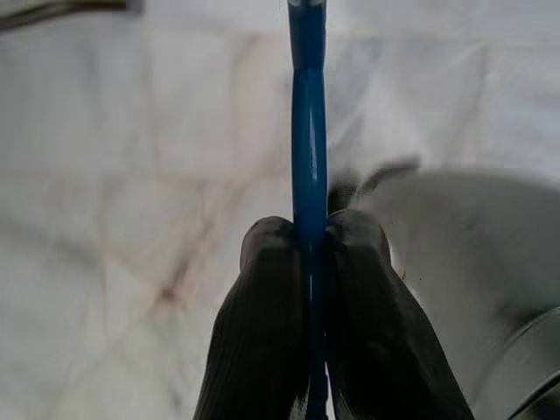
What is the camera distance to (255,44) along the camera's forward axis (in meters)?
0.594

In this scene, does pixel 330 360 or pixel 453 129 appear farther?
pixel 453 129

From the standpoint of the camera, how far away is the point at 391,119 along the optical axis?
0.591 meters

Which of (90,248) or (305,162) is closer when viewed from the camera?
(305,162)

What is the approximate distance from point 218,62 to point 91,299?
50.6 cm

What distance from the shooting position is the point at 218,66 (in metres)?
0.604

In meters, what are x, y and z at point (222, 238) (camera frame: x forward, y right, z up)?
(0.642, -0.110, -0.053)

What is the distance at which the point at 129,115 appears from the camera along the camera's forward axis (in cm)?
63.2

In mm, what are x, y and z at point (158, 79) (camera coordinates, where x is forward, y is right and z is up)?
(616, -217, 225)

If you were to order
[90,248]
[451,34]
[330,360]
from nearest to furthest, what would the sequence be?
[330,360]
[451,34]
[90,248]

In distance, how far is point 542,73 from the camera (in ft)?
1.886

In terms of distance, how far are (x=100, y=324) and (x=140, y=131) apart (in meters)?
0.381

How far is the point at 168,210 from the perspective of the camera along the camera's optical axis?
644 mm

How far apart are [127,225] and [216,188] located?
0.606ft

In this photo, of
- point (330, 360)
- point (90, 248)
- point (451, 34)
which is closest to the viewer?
point (330, 360)

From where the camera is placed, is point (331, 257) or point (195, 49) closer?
point (331, 257)

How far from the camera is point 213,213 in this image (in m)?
0.637

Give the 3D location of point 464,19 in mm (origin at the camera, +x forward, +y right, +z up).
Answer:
(568, 289, 303)

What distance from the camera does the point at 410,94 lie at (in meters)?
0.585

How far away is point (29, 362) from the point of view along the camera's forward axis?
29.30 inches

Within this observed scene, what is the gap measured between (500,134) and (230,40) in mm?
477

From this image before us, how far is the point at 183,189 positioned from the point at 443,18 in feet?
1.694

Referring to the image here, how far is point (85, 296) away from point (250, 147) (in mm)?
436
